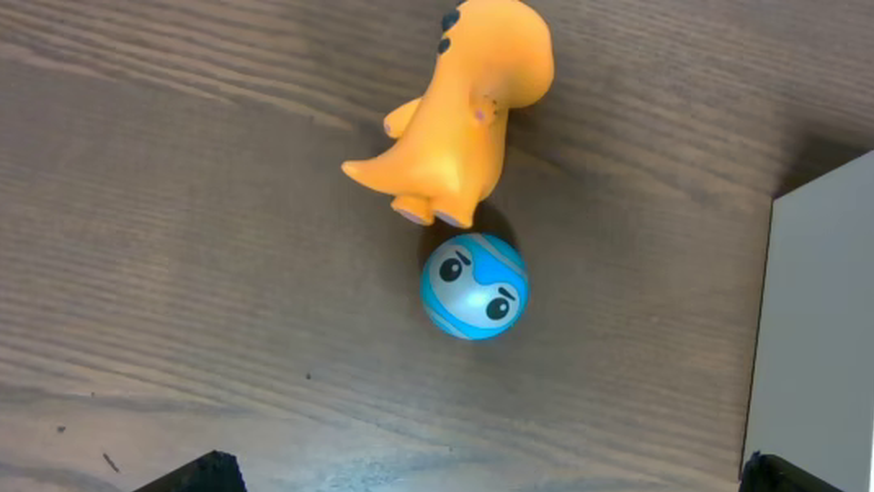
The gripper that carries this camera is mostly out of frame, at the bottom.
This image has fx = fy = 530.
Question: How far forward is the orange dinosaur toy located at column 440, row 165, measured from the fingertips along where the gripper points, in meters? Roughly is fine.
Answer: Looks like 0.21 meters.

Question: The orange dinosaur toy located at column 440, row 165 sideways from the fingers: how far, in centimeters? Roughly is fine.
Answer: Best guess: 2 centimeters left.

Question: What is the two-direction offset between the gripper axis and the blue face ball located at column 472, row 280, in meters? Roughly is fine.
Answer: It's 0.01 meters left and 0.04 meters down.

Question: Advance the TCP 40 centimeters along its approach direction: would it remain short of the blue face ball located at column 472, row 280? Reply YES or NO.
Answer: NO

